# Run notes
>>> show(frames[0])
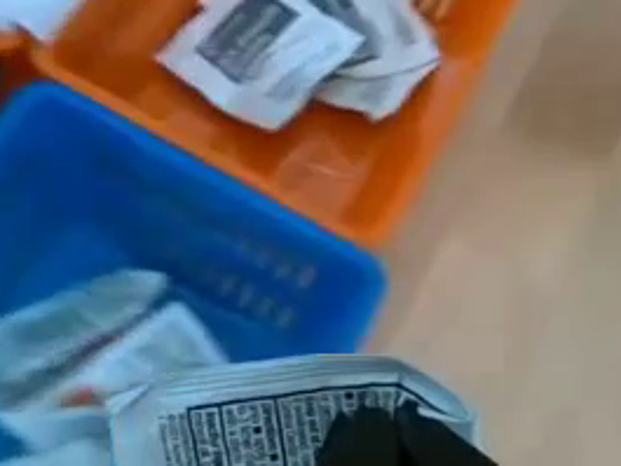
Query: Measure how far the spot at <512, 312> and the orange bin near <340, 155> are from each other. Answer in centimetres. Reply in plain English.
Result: Around 8.5 centimetres.
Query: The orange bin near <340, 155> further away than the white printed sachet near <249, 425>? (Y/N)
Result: Y
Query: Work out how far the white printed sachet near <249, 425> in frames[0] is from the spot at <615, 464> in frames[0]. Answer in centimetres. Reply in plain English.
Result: The distance is about 17.7 centimetres.
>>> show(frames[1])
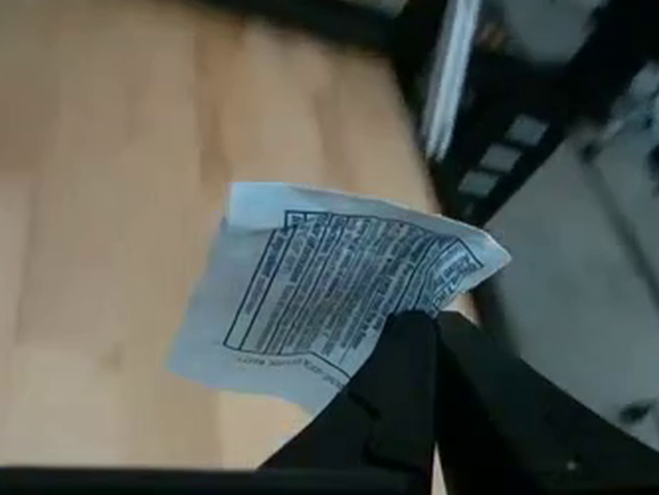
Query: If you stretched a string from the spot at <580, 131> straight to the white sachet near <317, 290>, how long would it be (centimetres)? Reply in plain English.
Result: Roughly 63.7 centimetres in a straight line.
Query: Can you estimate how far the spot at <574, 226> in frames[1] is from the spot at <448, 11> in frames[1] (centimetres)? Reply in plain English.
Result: It's about 163.7 centimetres.
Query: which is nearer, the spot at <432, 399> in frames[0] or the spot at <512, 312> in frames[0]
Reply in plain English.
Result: It looks like the spot at <432, 399> in frames[0] is nearer.
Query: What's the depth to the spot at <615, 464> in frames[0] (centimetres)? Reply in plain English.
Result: 25.4 centimetres, roughly.
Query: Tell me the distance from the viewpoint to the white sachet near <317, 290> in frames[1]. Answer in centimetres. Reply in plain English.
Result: The depth is 11.4 centimetres.
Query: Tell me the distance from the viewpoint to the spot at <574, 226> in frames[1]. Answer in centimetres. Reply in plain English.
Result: Looks like 200.7 centimetres.
